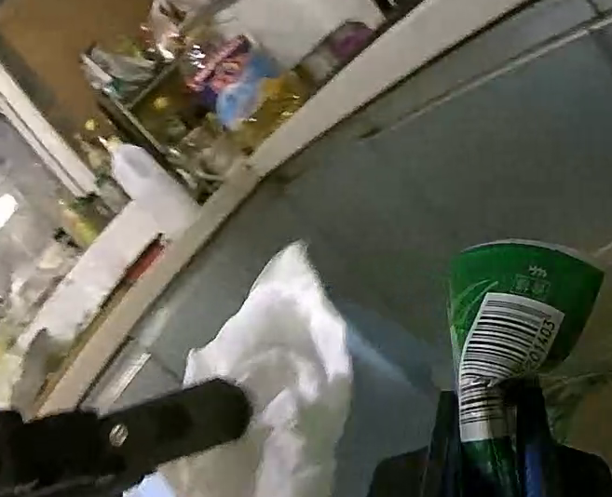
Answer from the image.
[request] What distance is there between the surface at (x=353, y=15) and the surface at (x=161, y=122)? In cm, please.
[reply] 53.0 cm.
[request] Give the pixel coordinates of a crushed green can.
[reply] (x=537, y=306)
